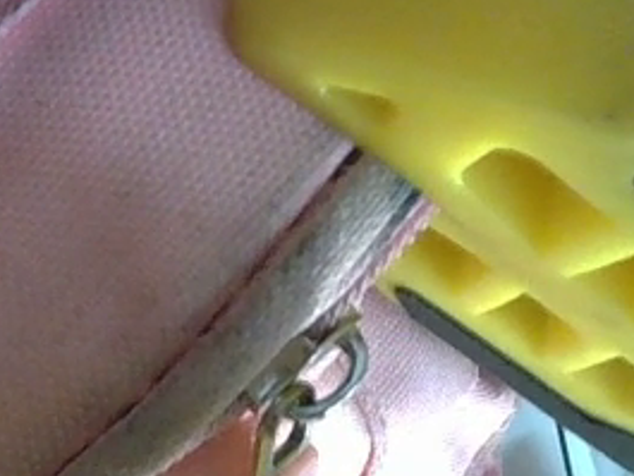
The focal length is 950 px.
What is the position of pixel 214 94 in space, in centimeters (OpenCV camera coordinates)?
(-0.9, -1.2, 7.9)

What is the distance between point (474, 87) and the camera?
0.215 feet

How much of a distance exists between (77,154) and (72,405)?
0.067 feet

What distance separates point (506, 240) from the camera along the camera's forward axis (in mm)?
77

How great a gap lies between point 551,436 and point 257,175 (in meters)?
0.298

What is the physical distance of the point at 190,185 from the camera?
0.258 ft

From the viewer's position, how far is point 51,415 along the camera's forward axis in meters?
0.075

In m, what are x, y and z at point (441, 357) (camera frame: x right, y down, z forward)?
(0.015, 0.015, 0.114)

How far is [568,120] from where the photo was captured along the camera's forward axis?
0.202 feet

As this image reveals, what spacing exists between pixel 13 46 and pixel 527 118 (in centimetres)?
4.2

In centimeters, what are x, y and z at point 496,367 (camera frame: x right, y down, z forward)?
(1.9, 1.4, 10.2)

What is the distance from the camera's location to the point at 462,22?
6.8 cm

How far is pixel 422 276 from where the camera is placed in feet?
0.310

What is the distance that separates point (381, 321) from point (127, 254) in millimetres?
38

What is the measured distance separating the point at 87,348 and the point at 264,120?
0.024m

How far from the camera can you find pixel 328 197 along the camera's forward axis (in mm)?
81

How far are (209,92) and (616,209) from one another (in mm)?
34

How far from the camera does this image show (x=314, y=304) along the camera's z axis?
0.081 meters
